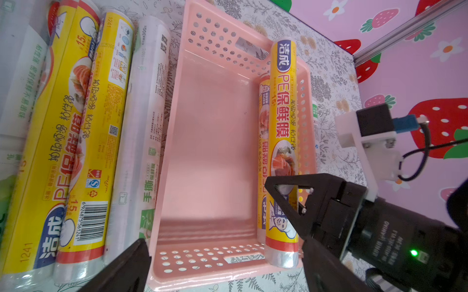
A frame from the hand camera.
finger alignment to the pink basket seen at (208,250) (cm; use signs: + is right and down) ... -2.8, +13.1
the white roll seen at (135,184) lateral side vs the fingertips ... left
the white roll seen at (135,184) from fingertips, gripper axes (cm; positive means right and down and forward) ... -10.6, +2.8, +8.9
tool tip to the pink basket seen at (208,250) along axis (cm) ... 8.3
